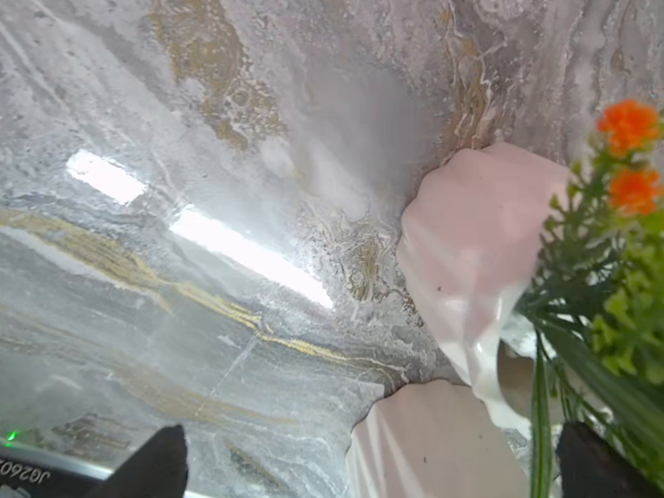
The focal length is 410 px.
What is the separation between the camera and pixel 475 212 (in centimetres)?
14.5

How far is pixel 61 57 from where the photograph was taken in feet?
0.494

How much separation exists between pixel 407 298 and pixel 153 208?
0.124 metres

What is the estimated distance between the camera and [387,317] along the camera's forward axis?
0.218 m

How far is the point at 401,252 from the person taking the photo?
7.50 inches

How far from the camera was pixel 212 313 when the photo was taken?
0.202 meters

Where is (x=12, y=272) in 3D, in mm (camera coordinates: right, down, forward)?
(-126, 8, 182)

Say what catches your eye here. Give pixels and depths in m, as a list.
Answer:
- white pot [441,485]: 0.192 m

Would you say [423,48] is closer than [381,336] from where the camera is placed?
Yes

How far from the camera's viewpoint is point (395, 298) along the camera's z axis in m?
0.214

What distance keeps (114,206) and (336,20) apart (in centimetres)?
11.2

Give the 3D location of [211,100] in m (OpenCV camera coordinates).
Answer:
(-0.046, -0.055, 0.162)

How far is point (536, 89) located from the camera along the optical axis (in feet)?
0.577

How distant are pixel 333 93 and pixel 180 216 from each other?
8.0 centimetres

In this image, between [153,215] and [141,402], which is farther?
[141,402]

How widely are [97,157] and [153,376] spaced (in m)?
0.100

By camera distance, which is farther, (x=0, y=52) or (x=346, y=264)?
(x=346, y=264)

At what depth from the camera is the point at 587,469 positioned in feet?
0.273
